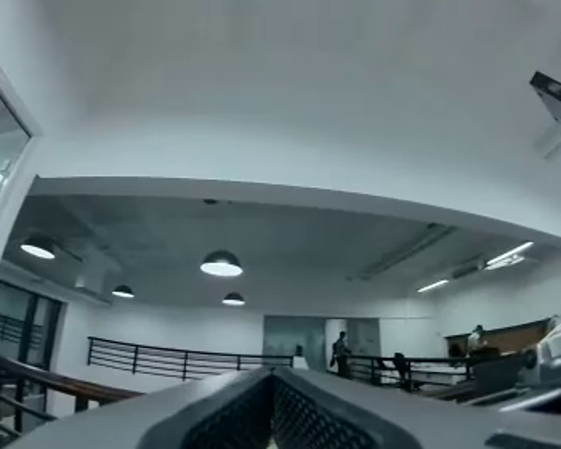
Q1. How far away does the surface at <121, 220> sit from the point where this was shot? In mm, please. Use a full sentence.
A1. The depth of the surface at <121, 220> is 4339 millimetres.

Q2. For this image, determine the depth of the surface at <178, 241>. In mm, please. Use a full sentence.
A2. Measured from the camera, the surface at <178, 241> is 5246 millimetres away.

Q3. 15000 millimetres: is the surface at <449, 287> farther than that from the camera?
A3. Nope.

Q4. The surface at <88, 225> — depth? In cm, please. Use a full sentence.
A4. In this image, the depth of the surface at <88, 225> is roughly 440.9 centimetres.

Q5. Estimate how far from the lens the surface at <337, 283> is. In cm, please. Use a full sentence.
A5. The distance from the camera to the surface at <337, 283> is 735.8 centimetres.

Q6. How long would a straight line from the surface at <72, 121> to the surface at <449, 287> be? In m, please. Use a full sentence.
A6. Going straight from the surface at <72, 121> to the surface at <449, 287> covers 9.486 metres.

